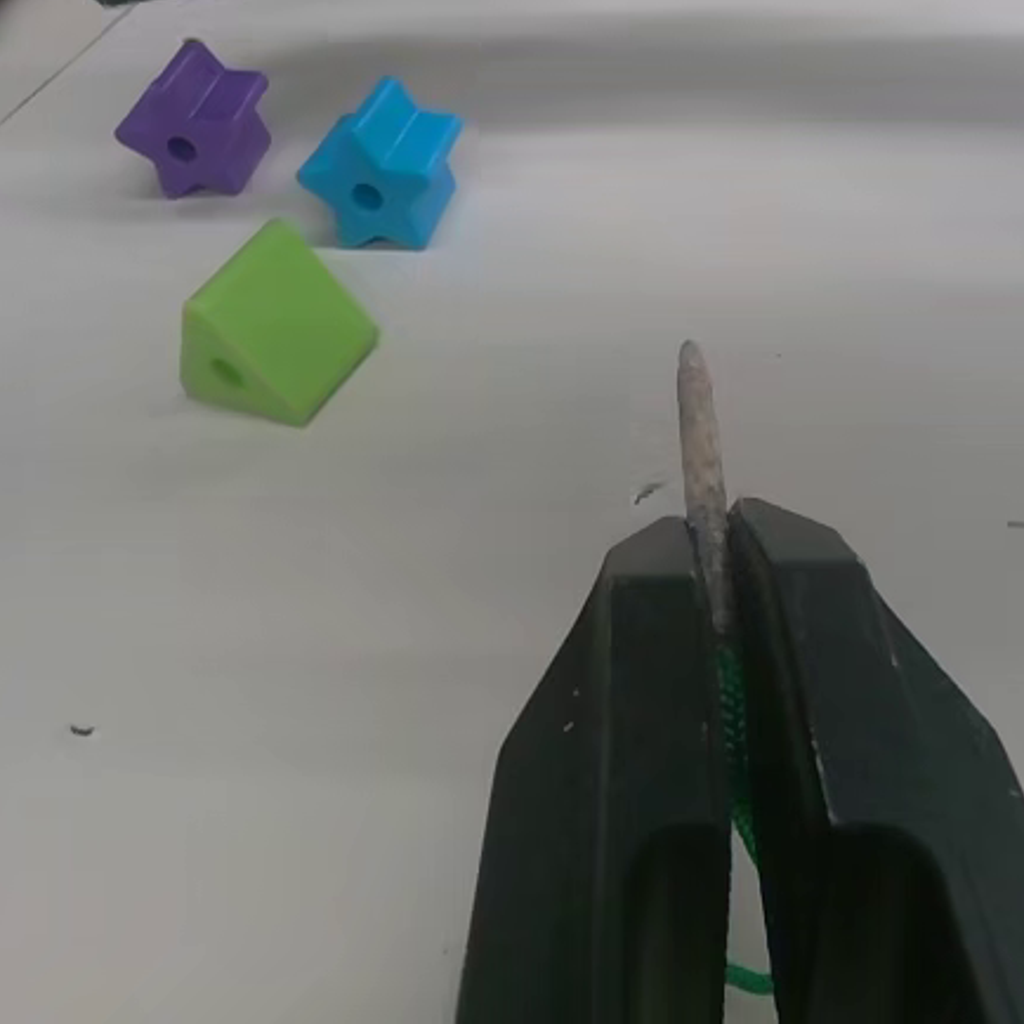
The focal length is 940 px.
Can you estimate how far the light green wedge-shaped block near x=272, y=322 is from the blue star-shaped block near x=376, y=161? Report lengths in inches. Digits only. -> 2.0
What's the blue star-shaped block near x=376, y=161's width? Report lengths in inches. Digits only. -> 1.2
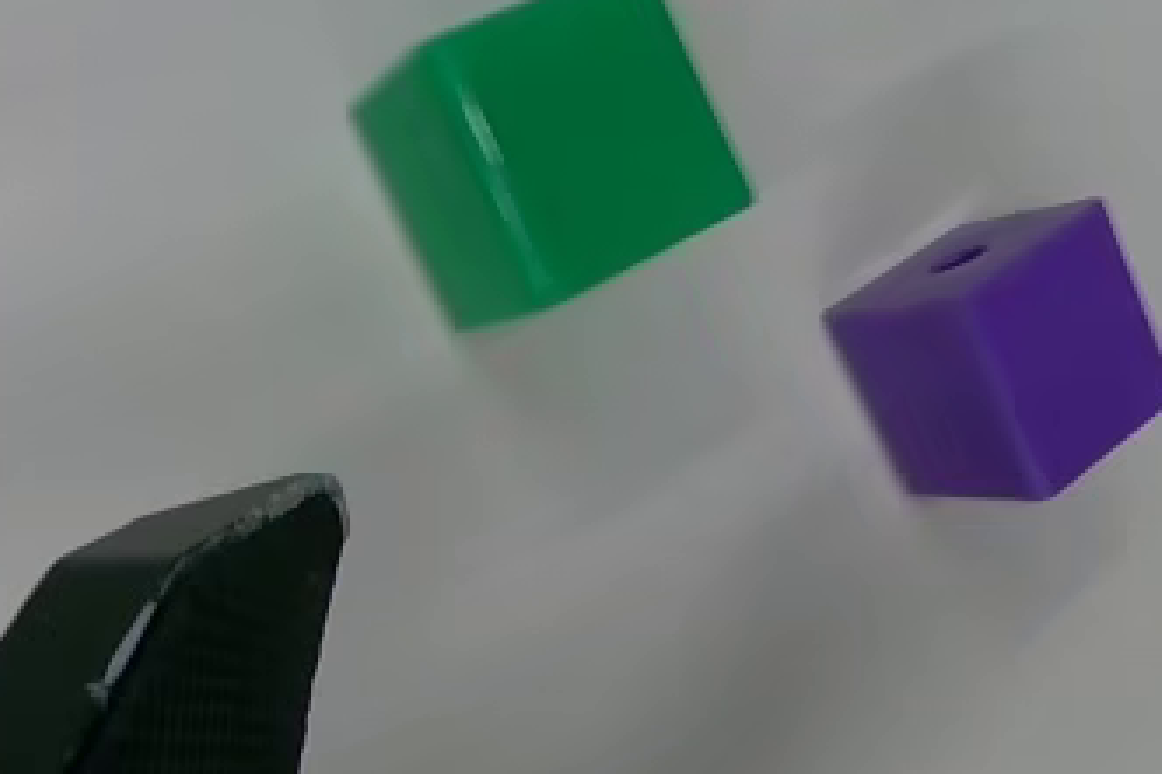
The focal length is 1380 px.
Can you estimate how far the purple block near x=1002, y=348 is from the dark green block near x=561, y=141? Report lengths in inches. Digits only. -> 2.4
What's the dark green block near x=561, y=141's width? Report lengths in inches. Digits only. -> 1.5
